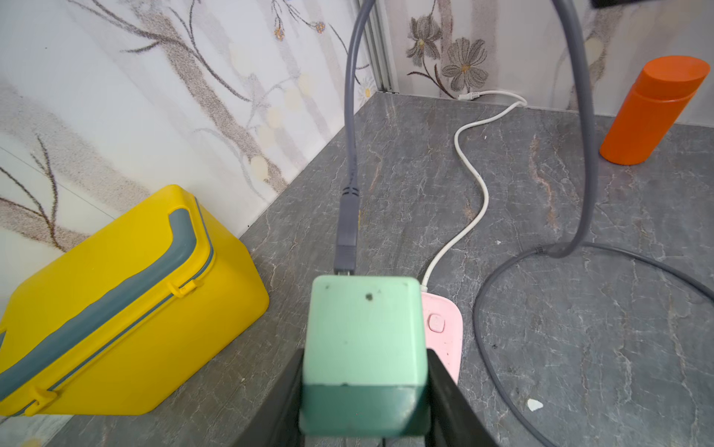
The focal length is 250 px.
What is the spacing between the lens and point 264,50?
44.7cm

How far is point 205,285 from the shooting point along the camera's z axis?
27.0 centimetres

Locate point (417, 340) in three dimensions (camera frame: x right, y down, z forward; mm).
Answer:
(17, 35, 77)

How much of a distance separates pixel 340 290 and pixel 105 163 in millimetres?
431

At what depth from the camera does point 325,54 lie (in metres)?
0.545

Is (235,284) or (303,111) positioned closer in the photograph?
(235,284)

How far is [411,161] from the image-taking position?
1.497ft

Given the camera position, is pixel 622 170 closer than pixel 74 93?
No

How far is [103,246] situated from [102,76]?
199 millimetres

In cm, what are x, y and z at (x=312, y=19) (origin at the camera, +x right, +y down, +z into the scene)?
(-10.1, -37.9, 50.0)

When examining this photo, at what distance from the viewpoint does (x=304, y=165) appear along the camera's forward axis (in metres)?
0.572

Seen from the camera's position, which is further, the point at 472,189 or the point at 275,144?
the point at 275,144

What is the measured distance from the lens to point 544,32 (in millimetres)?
437

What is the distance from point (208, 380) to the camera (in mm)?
322

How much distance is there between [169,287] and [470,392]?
1.021 feet

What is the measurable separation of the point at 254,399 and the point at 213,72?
44.6 centimetres

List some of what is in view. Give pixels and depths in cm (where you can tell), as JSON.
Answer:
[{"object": "mint-green cube charger", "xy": [365, 332], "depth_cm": 7.7}, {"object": "grey USB cable", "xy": [350, 155]}]

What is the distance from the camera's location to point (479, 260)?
0.320m
